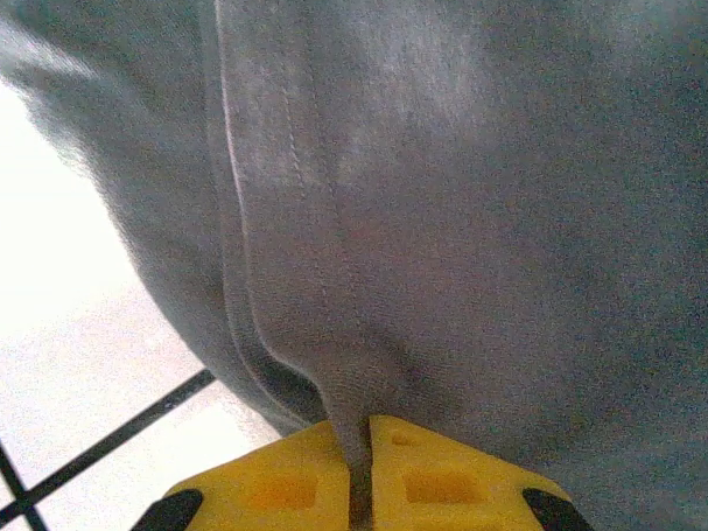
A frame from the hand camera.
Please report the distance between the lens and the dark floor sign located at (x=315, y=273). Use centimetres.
I don't see any dark floor sign in this image.
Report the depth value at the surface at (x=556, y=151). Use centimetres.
About 10.4 cm.
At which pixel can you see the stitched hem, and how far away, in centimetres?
(x=253, y=221), 10.4 cm
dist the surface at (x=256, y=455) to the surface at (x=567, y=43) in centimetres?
Around 10.9 cm, point to point.
